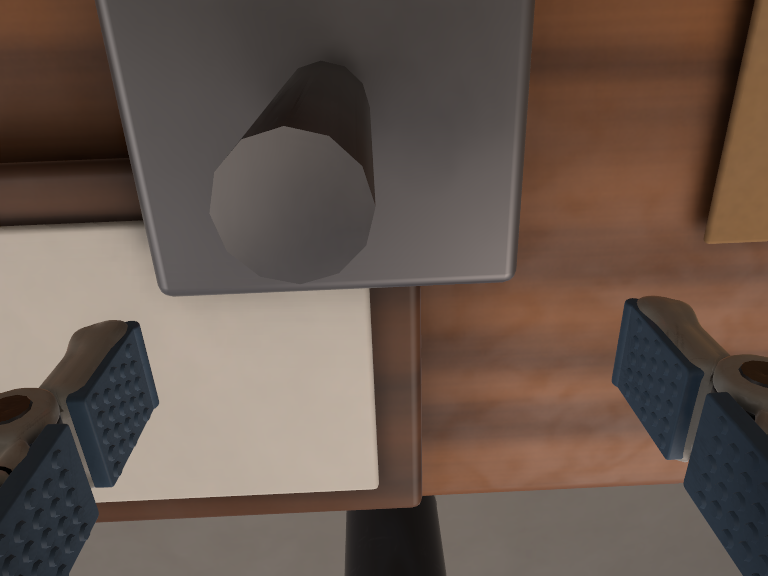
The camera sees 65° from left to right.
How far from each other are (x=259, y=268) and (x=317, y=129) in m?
0.024

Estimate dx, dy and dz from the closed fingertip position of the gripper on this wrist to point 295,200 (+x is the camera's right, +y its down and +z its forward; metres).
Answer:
(-0.014, -0.028, -0.044)

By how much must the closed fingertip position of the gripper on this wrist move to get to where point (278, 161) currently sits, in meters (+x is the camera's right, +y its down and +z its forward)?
(-0.016, -0.033, -0.047)

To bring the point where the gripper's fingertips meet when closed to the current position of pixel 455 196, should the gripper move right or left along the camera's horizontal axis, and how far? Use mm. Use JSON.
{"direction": "right", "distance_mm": 22}

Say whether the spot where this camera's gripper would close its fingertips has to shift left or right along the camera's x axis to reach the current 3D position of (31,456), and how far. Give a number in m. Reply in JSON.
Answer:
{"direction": "left", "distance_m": 0.055}

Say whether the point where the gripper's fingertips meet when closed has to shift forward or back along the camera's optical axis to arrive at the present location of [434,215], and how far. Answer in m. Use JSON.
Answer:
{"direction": "forward", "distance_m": 0.051}

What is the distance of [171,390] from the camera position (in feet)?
0.796

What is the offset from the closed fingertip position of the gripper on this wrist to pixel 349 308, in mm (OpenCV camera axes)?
(-13, -6, 89)

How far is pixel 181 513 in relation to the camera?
0.920 ft

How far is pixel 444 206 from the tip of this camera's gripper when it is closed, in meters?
0.066

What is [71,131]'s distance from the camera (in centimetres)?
23.4

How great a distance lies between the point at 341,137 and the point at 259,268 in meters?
0.025

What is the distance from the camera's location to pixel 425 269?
7.80 inches

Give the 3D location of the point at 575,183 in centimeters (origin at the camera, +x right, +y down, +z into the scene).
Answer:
(7.8, -4.3, 24.9)

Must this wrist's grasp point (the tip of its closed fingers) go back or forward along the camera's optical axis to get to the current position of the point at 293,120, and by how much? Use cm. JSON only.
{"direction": "back", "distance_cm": 4.5}

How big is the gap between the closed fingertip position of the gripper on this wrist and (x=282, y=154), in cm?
6.1

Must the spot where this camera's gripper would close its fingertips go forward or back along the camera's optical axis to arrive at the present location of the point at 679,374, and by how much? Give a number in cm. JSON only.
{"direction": "back", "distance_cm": 2.7}

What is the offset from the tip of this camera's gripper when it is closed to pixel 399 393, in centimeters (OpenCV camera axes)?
(0.6, 3.0, 11.5)

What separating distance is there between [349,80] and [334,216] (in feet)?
0.236

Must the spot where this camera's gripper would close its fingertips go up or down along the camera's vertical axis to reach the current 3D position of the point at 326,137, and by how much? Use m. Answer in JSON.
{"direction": "up", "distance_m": 0.036}
